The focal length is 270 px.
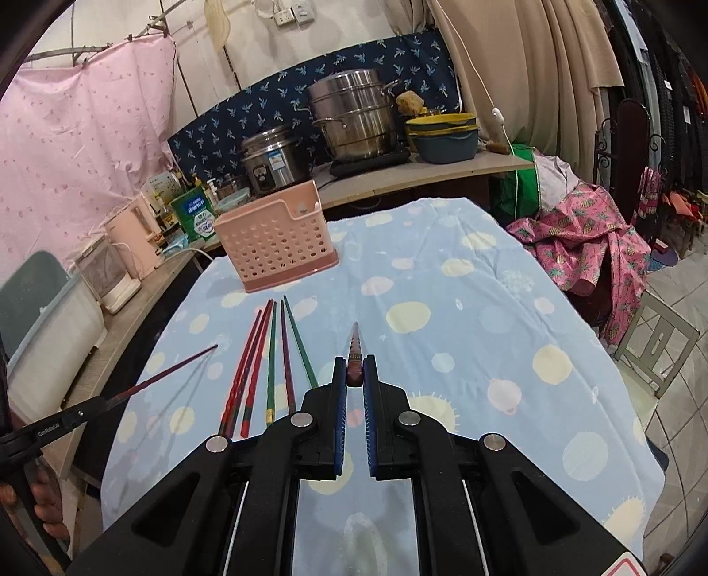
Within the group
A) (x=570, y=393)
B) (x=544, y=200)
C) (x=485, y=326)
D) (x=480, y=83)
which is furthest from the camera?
(x=480, y=83)

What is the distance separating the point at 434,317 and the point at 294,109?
3.880 ft

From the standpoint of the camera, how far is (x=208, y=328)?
1.430 ft

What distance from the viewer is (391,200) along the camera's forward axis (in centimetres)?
76.7

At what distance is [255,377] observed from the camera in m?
0.321

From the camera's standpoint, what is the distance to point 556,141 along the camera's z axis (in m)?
0.869

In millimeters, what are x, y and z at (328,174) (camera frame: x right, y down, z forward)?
(-112, -497, 1026)

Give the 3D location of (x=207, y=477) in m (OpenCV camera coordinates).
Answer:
(-0.036, 0.043, 0.048)

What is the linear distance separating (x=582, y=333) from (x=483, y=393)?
5.85 inches

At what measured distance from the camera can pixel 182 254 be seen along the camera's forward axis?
73.0cm

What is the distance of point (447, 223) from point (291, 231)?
292mm

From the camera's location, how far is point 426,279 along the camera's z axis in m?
0.379

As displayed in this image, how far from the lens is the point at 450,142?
68.9 centimetres

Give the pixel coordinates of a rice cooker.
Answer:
(275, 160)

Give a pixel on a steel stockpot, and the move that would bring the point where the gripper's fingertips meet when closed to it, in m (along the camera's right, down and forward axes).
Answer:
(354, 118), offset (-0.005, -0.612, 0.616)

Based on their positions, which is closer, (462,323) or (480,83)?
(462,323)

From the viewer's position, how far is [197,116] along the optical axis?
105.4cm

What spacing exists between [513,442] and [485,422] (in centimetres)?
3.4

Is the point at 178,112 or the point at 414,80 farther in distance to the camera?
the point at 178,112
